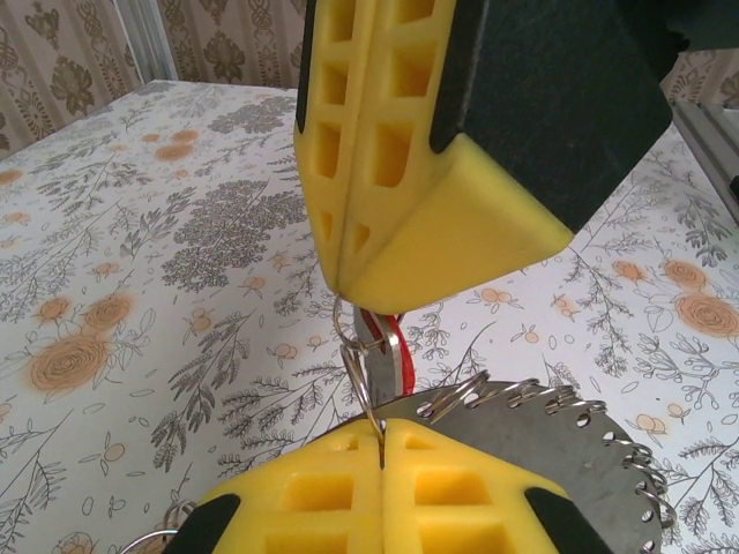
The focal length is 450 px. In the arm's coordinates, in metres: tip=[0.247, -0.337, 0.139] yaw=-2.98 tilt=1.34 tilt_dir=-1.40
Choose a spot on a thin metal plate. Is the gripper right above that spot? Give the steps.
Thin metal plate: pixel (568, 453)
Where the gripper would land: below the picture
Error right in the picture ~ 0.046 m
Error up in the picture ~ 0.008 m
Picture right, in the arm's axes = (cos(yaw), sin(yaw)) = (cos(-2.98), sin(-2.98)) = (-0.987, -0.161)
Picture up, in the arm's axes = (-sin(yaw), cos(yaw)) = (0.161, -0.987)
Move = error right * picture right + error up * picture up = 0.046 * (-0.987, -0.161) + 0.008 * (0.161, -0.987) = (-0.044, -0.015) m
New position = tip + move = (0.247, -0.337) + (-0.044, -0.015) = (0.203, -0.352) m
Length of the move = sqrt((-0.044)**2 + (-0.015)**2) = 0.046 m
Lined up (within 0.02 m)? 0.046 >= 0.02, so no
